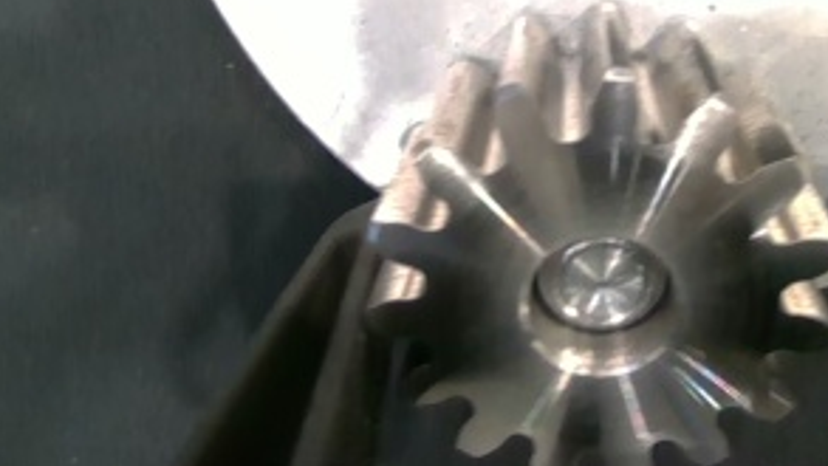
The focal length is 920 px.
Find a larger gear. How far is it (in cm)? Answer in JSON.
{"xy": [603, 235], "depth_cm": 9.5}
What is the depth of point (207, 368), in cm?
14.7
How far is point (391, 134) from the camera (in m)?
0.12
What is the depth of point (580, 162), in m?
0.09
